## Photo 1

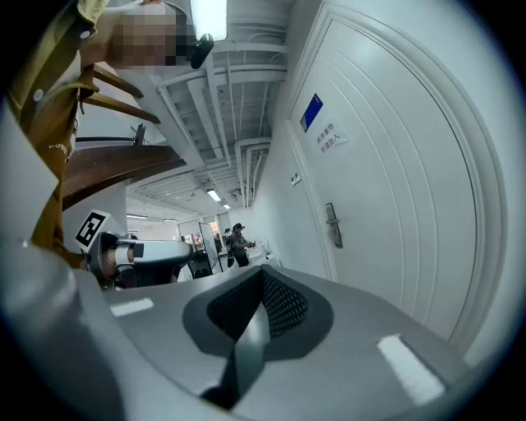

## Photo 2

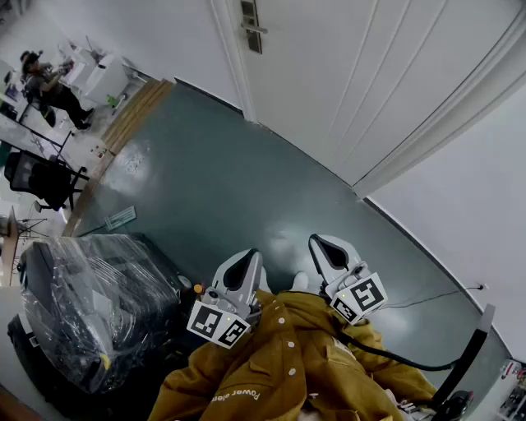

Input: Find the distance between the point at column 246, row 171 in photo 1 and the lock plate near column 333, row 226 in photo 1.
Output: 209 centimeters
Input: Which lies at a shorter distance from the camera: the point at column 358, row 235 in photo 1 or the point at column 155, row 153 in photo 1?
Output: the point at column 358, row 235 in photo 1
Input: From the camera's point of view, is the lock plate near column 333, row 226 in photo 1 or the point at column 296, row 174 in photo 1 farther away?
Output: the point at column 296, row 174 in photo 1
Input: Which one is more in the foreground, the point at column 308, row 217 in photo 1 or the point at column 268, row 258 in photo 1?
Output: the point at column 308, row 217 in photo 1
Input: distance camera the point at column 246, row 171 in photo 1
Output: 251 centimeters
